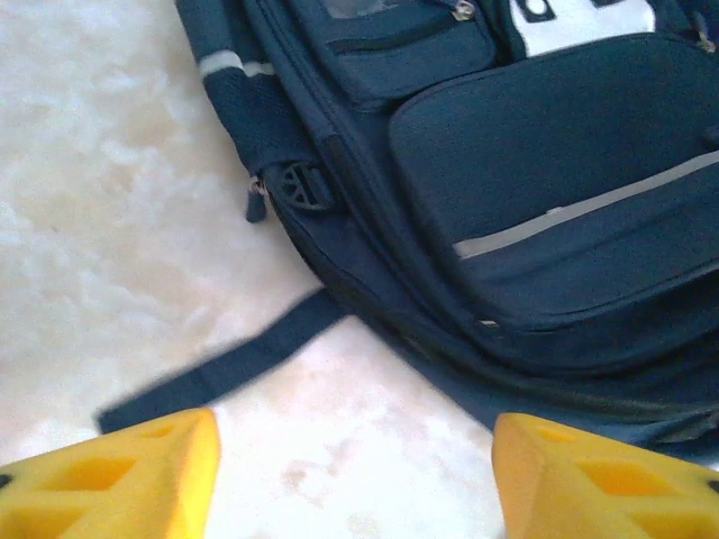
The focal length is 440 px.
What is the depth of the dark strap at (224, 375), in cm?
25.9
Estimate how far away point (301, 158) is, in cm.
24.8
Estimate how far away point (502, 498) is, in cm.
9.0
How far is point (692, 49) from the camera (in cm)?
30.8
